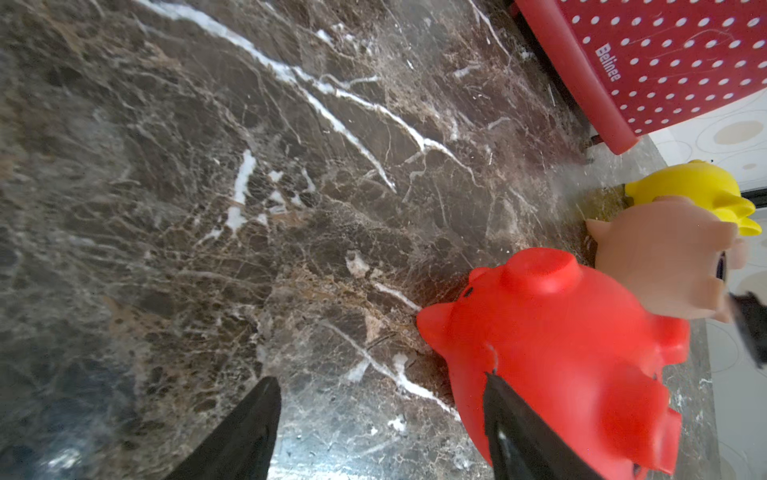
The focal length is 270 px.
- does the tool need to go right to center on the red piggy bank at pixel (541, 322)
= Yes.
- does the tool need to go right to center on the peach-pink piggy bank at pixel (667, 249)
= Yes.
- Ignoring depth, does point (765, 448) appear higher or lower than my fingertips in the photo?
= Lower.
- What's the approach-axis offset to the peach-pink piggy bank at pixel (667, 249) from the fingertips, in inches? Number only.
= 6.3
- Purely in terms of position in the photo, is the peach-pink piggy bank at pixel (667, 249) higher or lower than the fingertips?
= Higher.
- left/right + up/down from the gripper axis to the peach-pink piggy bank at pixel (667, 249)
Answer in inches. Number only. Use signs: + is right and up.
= 10.7, -1.3
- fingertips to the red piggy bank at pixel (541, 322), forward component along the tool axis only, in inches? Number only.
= 1.1
